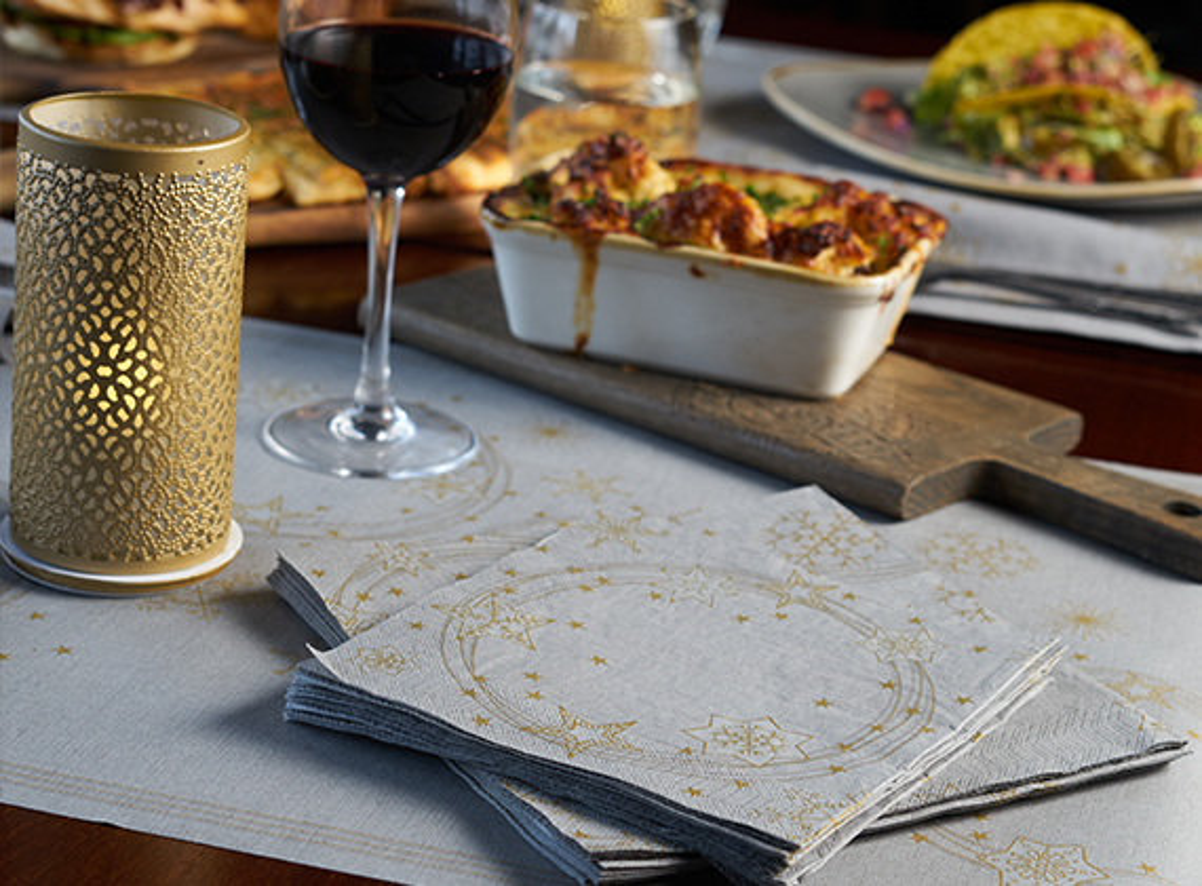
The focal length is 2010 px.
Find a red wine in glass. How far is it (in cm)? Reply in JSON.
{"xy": [395, 91], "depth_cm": 65.1}
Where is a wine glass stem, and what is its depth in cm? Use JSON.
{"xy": [378, 317], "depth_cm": 69.2}
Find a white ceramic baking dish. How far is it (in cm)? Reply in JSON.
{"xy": [699, 309], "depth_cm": 73.8}
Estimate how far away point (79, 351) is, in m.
0.566
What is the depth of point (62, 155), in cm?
55.5
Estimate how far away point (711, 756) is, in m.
0.527
